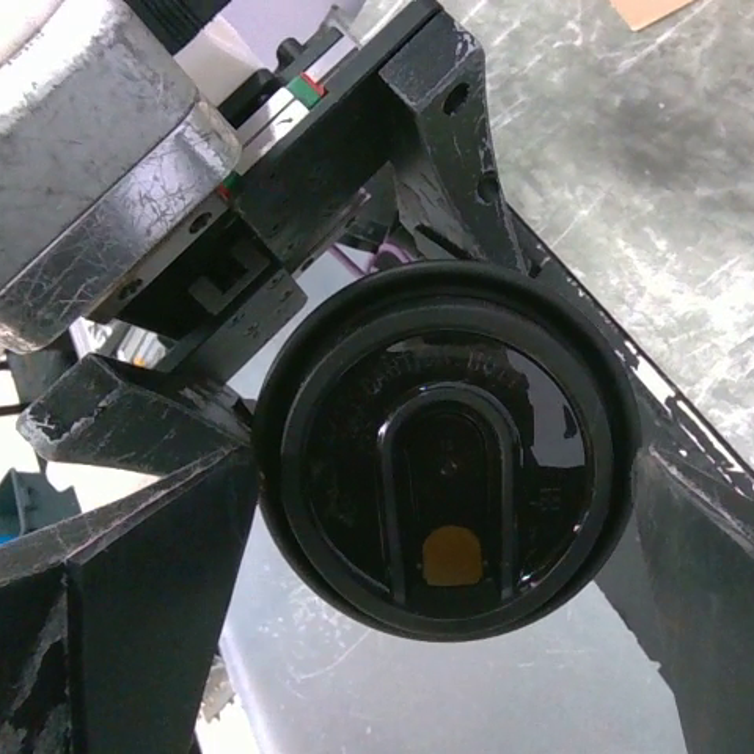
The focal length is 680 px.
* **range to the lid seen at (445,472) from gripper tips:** 0.3 cm
